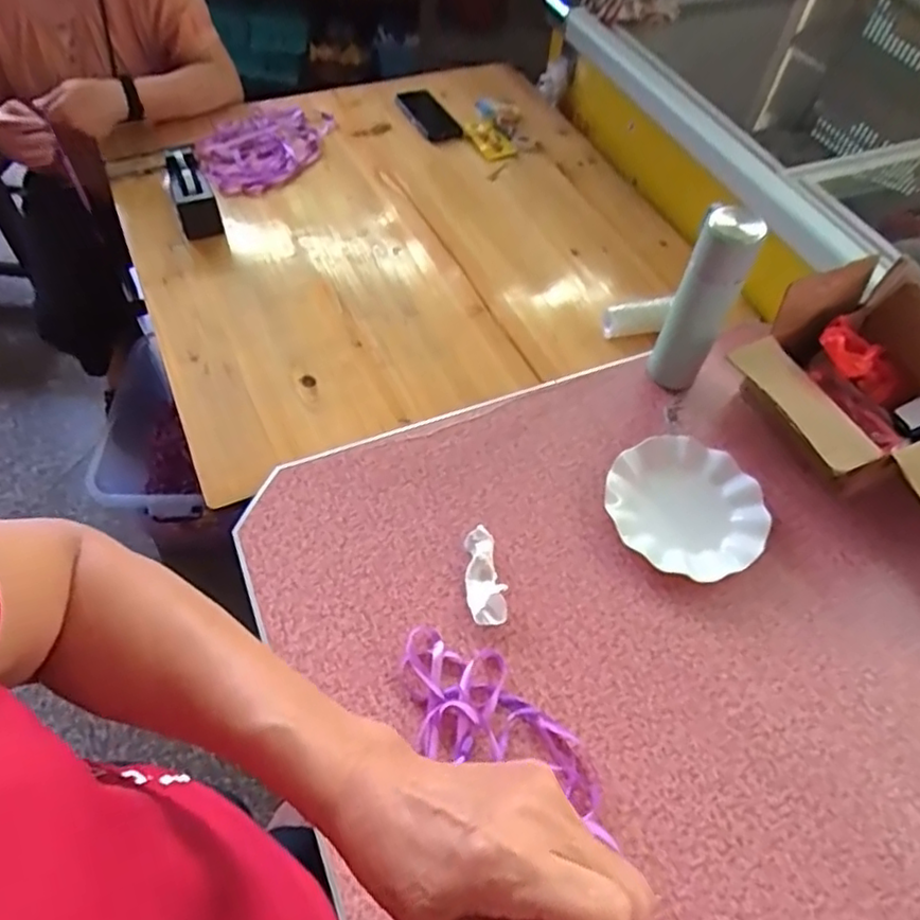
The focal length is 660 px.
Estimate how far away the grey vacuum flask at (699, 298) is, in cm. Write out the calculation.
Opposite edges: (742, 209), (661, 387)
True span across the line of sight ≈ 23.5 cm
Apparent span = √((742 − 661)² + (387 − 209)²) = 196 px
Depth = focal length × true span ÷ apparent span = 660 × 23.5 ÷ 196 = 79.1 cm
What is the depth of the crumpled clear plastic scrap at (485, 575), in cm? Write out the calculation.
Opposite edges: (483, 525), (482, 626)
True span across the line of sight ≈ 11.0 cm
Apparent span = √((483 − 482)² + (626 − 525)²) = 101 px
Depth = focal length × true span ÷ apparent span = 660 × 11.0 ÷ 101 = 71.9 cm
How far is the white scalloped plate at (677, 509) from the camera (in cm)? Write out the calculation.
Opposite edges: (606, 511), (769, 511)
True span across the line of sight ≈ 19.3 cm
Apparent span = 769 − 606 = 163 px
Depth = focal length × true span ÷ apparent span = 660 × 19.3 ÷ 163 = 78.1 cm
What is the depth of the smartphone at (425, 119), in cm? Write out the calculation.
Opposite edges: (405, 92), (451, 140)
True span across the line of sight ≈ 12.4 cm
Apparent span = √((451 − 405)² + (140 − 92)²) = 66 px
Depth = focal length × true span ÷ apparent span = 660 × 12.4 ÷ 66 = 124.0 cm
